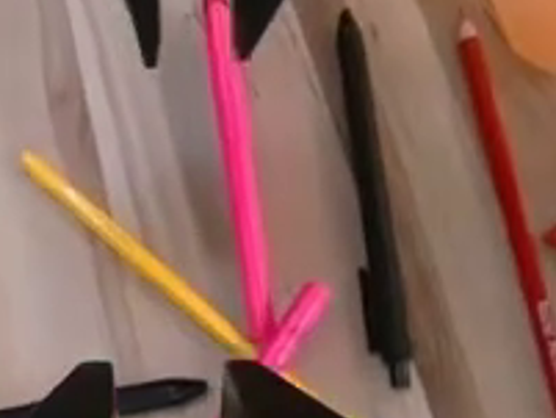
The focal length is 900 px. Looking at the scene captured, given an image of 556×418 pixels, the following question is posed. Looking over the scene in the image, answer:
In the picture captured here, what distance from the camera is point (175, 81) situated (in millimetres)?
358

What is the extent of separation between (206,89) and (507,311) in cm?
13.7

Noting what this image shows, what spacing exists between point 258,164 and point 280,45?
2.07 inches

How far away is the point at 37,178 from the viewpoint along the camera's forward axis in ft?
1.113

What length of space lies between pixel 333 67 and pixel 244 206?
69 millimetres

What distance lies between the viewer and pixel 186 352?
1.029ft

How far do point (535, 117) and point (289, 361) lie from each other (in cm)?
12.7

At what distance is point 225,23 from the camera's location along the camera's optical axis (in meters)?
0.353

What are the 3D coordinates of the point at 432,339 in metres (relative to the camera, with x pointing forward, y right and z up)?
(0.315, 0.050, -0.044)

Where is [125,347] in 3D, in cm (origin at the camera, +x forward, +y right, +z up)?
(31.4, -5.5, -4.9)

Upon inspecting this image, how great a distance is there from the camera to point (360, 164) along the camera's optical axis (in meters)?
0.338

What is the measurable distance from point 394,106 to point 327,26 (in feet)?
0.144

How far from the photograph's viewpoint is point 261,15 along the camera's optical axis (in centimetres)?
29.8

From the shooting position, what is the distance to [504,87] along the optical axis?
13.91 inches

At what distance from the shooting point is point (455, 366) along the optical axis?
31.1cm

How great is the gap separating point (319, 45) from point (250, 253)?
0.304 feet

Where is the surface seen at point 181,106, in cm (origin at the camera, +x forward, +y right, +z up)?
(35.3, -3.9, 4.0)

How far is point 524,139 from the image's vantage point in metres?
0.345
